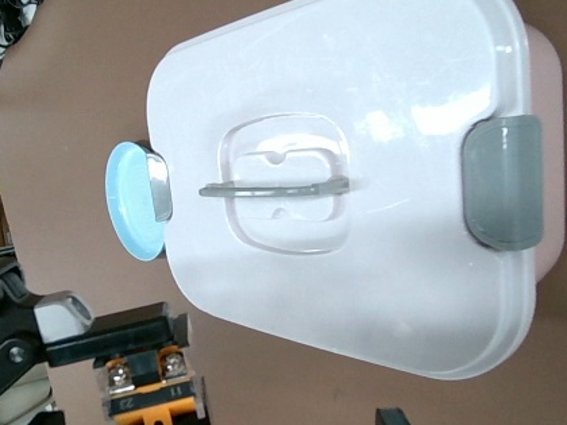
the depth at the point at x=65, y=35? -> It's about 86.5 centimeters away.
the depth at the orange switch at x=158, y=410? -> It's about 26.5 centimeters away.
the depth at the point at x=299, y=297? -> It's about 37.2 centimeters away.
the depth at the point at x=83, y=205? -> It's about 92.9 centimeters away.
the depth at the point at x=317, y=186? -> It's about 32.0 centimeters away.
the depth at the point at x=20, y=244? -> It's about 120.9 centimeters away.
